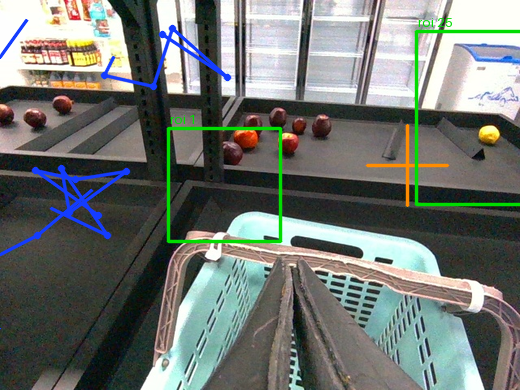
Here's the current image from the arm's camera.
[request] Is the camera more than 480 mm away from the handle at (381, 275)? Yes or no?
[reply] no
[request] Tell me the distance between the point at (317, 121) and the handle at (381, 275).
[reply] 1201 mm
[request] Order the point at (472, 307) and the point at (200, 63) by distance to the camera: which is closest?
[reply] the point at (472, 307)
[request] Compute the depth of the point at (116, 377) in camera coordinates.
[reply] 468 mm
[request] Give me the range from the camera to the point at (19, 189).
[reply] 896 mm
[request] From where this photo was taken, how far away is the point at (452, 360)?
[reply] 313 mm
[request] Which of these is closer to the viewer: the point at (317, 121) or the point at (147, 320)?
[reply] the point at (147, 320)
